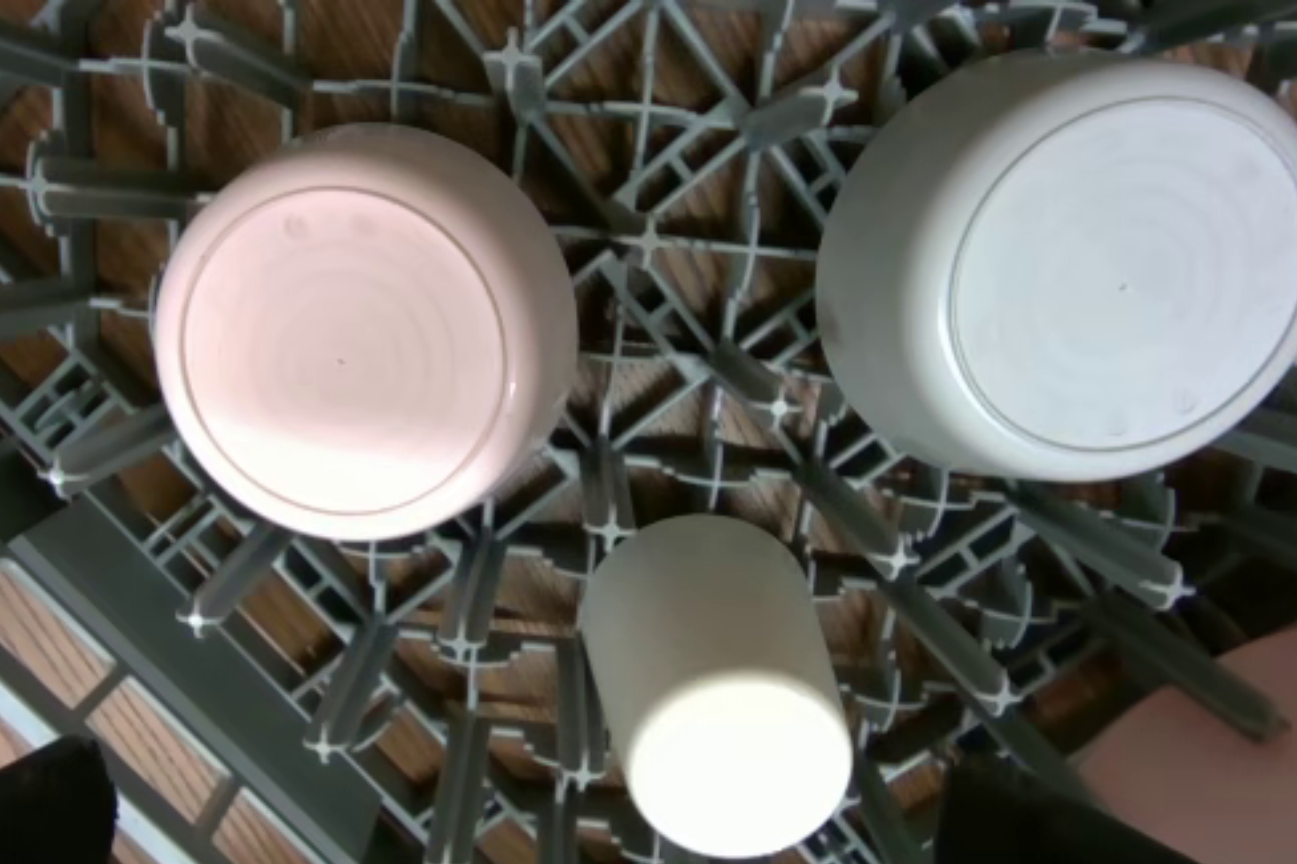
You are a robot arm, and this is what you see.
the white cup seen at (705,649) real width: 60 millimeters
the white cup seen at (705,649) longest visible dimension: 99 millimeters
